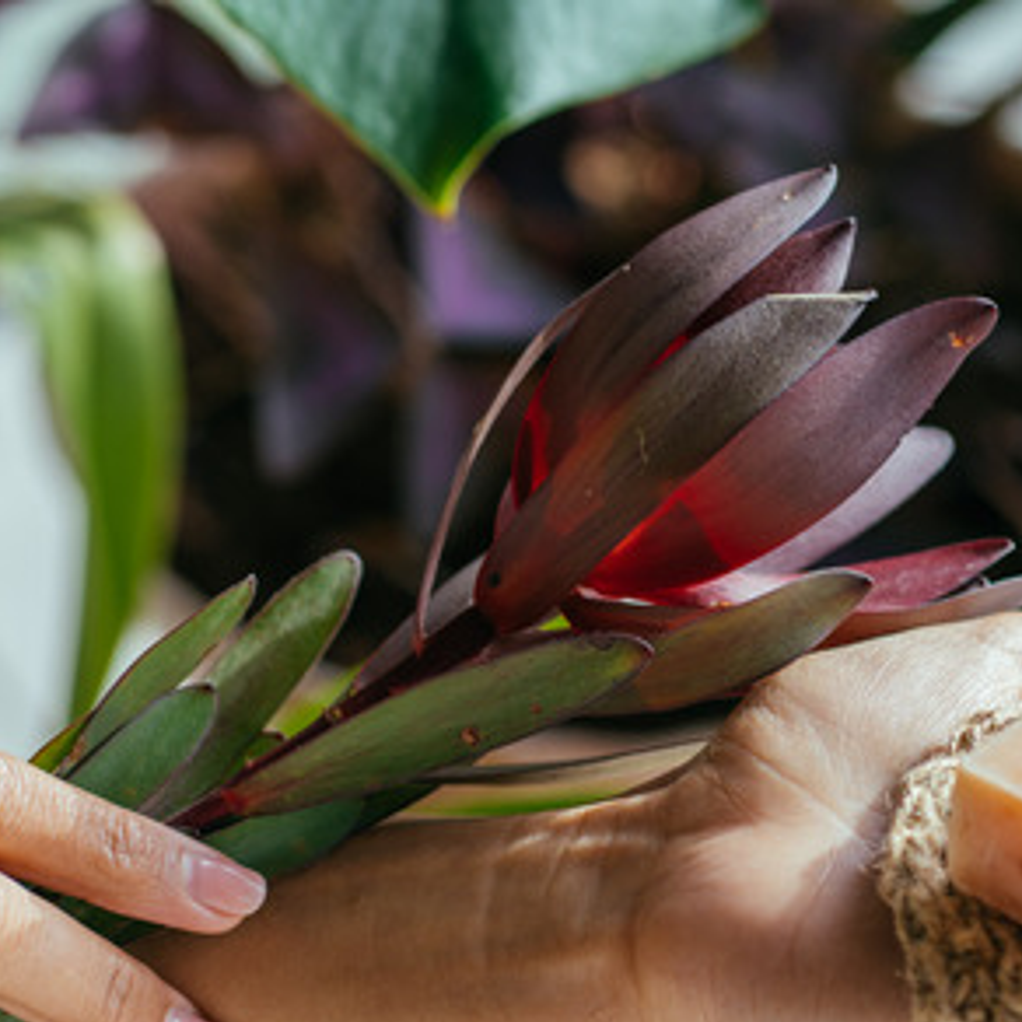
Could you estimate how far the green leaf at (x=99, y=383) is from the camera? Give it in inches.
About 34.2 inches.
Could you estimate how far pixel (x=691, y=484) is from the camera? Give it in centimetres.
About 62.1 centimetres.
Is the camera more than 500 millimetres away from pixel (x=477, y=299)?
Yep.
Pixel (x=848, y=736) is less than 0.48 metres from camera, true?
Nope.
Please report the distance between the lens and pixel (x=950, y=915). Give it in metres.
About 0.605 metres.
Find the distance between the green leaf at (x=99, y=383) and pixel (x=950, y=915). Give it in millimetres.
About 320 millimetres.
